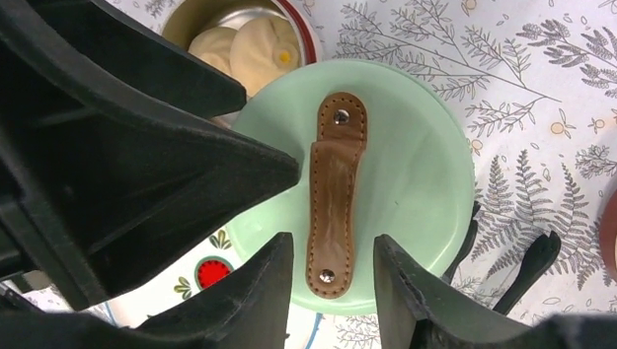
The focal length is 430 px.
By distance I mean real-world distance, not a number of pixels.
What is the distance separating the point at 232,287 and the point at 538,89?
11.06 inches

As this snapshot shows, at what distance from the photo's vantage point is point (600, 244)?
0.29m

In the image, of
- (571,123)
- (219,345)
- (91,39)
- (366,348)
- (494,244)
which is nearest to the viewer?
(219,345)

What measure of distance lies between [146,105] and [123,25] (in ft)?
0.21

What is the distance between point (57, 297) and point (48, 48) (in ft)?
1.41

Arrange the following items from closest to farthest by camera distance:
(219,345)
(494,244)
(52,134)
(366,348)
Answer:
(219,345), (52,134), (494,244), (366,348)

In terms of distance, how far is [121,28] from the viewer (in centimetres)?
16.2

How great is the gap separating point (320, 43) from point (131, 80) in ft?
0.60

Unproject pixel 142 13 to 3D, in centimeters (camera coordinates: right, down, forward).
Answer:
(-13.6, -13.3, 36.3)

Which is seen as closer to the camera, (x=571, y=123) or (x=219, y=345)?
(x=219, y=345)

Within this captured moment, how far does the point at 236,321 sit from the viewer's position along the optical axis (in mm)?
72

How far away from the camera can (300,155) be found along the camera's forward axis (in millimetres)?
176

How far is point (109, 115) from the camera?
0.10m

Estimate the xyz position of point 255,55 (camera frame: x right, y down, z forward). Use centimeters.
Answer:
(-3.4, -7.7, 28.4)

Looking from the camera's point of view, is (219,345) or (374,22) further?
(374,22)

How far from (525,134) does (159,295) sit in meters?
0.34

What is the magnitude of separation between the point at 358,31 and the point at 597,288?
263mm

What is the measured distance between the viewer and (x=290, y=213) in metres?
0.18

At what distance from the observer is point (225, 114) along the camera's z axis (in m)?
0.21

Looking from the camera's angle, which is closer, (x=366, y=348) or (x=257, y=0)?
(x=257, y=0)

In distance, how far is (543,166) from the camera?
29.9 cm

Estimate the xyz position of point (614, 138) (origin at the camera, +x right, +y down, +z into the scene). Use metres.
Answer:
(0.214, -0.025, 0.284)

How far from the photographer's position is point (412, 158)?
16.4 cm
